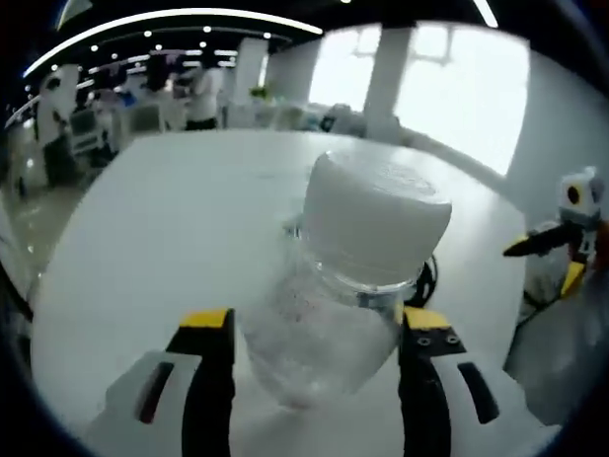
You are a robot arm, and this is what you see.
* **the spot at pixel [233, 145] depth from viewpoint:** 0.65 m
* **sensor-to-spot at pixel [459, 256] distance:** 0.33 m
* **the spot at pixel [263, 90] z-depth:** 2.89 m
